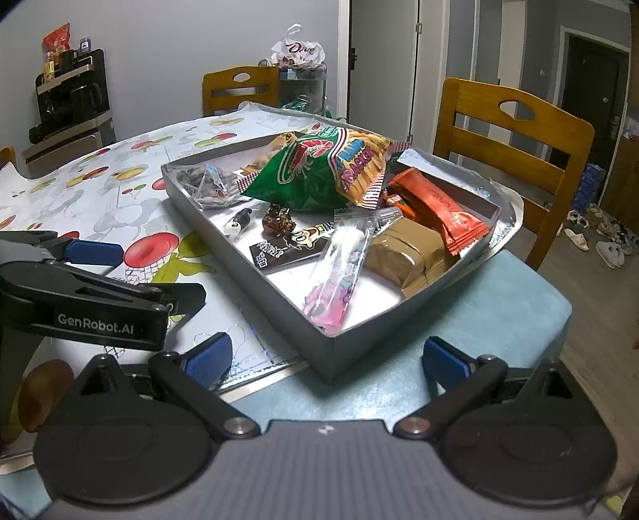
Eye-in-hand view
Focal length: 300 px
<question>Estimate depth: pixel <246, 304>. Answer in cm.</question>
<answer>Roughly 18.7 cm.</answer>
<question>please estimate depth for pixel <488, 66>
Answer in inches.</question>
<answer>Looks like 84.2 in.</answer>
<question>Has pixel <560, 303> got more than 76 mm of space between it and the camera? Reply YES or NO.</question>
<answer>YES</answer>
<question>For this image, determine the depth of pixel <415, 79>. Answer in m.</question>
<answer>Estimated at 2.038 m.</answer>
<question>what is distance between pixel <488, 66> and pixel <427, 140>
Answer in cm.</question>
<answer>Approximately 123.5 cm.</answer>
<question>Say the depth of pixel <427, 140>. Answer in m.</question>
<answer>Close to 2.249 m.</answer>
